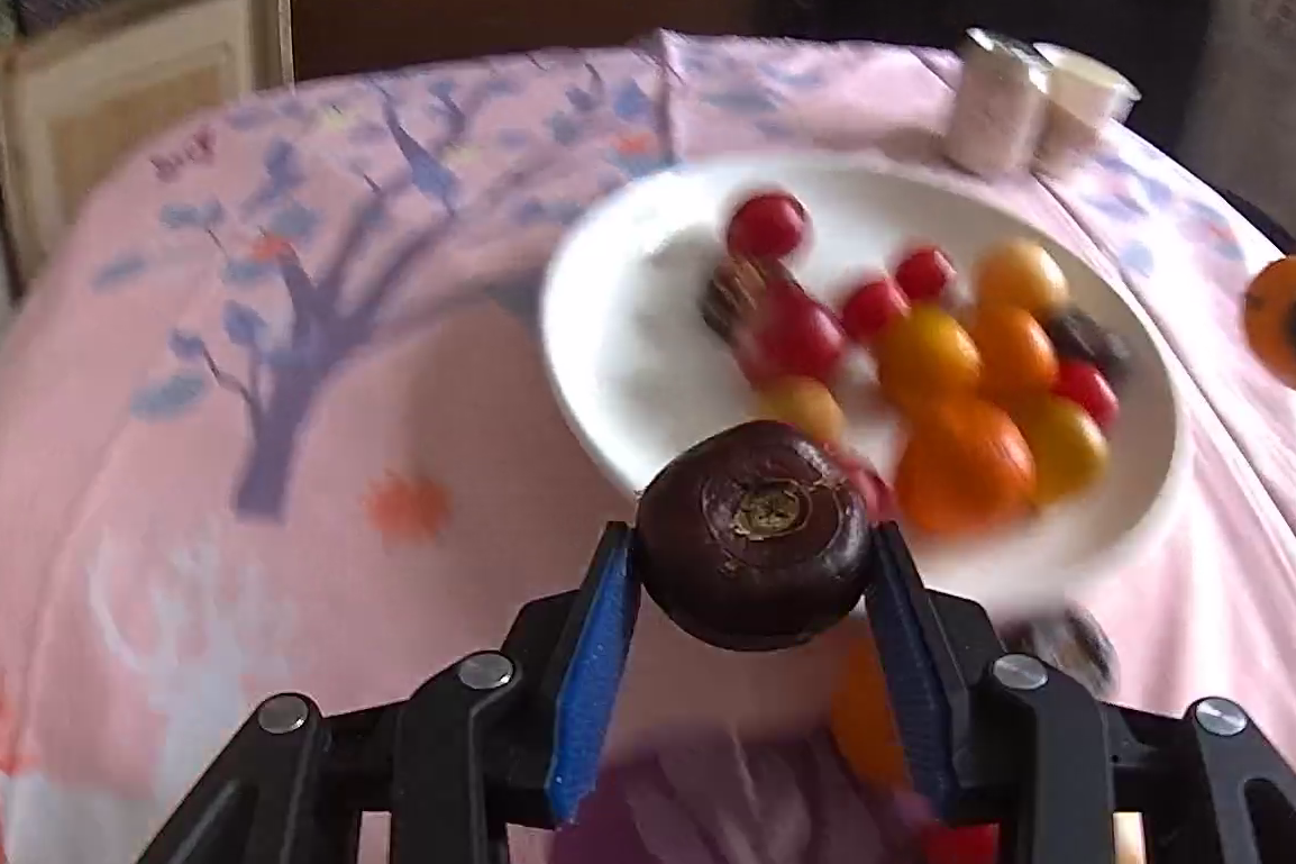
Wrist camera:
Operator: Is the breadth of the dark purple round fruit smaller than 6.4 cm? Reply YES or NO.
Robot: YES
Operator: depth of the dark purple round fruit
Report lengths in centimetres.
Robot: 10.8 cm
Operator: What's the spatial distance between the red tomato near (x=968, y=852) and the white plate near (x=626, y=262), in centimetres?
Robot: 24.7 cm
